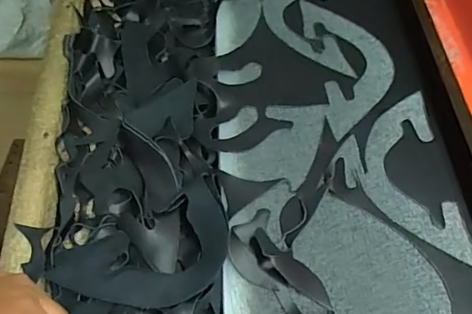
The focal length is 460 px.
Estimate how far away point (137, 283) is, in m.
0.485
